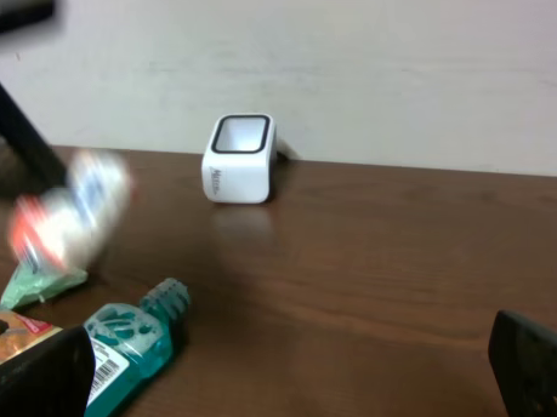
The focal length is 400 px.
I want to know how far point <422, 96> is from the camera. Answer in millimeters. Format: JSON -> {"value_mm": 534}
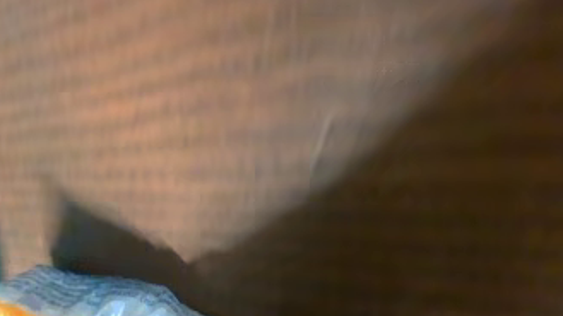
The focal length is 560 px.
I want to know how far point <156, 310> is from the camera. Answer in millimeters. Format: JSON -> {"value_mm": 96}
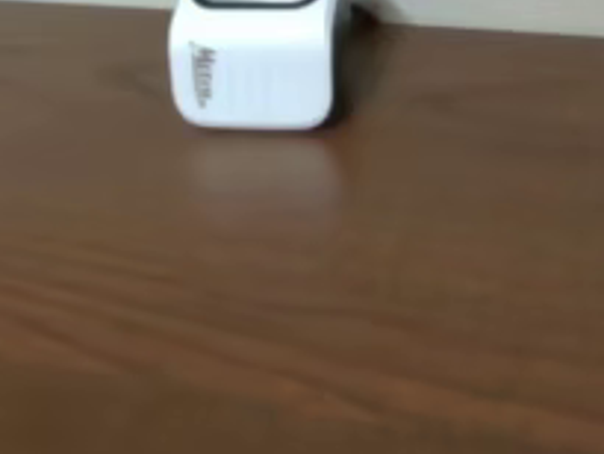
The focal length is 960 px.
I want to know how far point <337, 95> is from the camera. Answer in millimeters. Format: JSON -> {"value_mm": 508}
